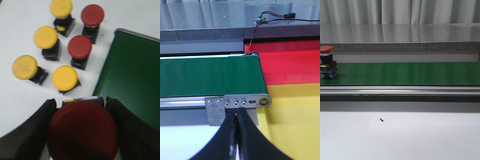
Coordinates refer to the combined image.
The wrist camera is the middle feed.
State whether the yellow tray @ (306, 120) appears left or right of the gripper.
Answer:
right
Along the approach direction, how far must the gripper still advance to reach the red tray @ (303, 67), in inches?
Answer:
14.4 inches
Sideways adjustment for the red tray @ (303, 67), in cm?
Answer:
20.1 centimeters right
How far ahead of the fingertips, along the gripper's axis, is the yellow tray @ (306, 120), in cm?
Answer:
16.5 centimeters
